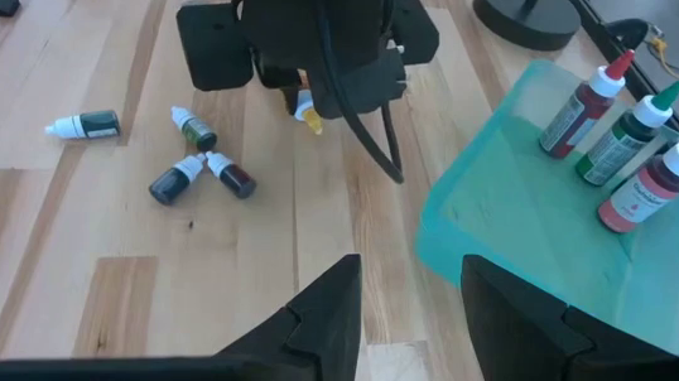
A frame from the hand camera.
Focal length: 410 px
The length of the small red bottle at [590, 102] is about 5 inches.
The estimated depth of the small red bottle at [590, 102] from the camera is 15 inches.
